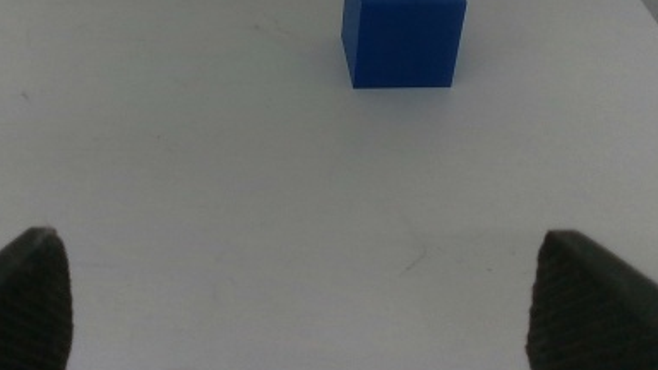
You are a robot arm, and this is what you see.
Input: How far forward of the tool tip is the blue cube, along the tool axis?
[A] 26.2 cm
[B] 17.9 cm
[C] 12.3 cm
[D] 8.4 cm
Output: [A]
Input: Would the gripper have to move left or right to meet the blue cube?
[A] right
[B] left
Output: [A]
